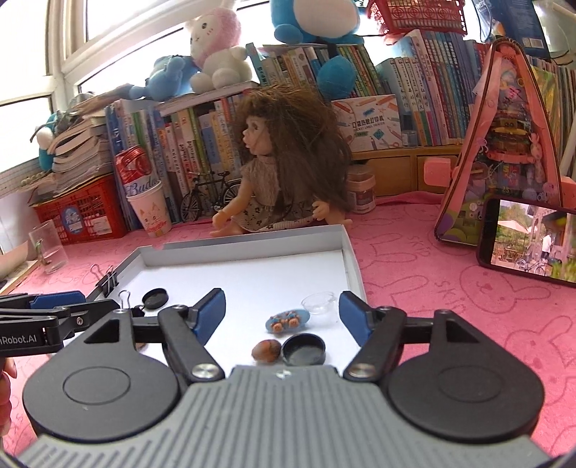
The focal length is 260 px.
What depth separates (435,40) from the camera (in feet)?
1.166

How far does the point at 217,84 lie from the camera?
0.460 meters

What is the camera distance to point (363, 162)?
44.1cm

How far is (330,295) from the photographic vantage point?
25.5 cm

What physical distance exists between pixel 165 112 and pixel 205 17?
257 millimetres

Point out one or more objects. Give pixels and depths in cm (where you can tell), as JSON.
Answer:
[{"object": "black cap", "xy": [304, 350], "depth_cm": 18.8}, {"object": "clear little dish", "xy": [319, 303]}]

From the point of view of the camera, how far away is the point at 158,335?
81 millimetres

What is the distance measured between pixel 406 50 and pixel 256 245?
17.16 inches

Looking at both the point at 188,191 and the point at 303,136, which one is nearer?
the point at 303,136

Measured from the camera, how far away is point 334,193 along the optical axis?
380mm

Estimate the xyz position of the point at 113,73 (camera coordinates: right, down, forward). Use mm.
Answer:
(-548, -498, 622)

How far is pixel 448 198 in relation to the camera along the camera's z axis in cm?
27.0

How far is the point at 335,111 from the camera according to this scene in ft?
1.381

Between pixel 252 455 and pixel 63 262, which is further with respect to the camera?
pixel 63 262

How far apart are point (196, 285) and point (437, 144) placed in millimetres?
465

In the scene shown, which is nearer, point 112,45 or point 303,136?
point 303,136

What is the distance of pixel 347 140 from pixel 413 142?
121 millimetres

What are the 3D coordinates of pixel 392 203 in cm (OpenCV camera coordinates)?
(18.8, -4.5, 44.2)
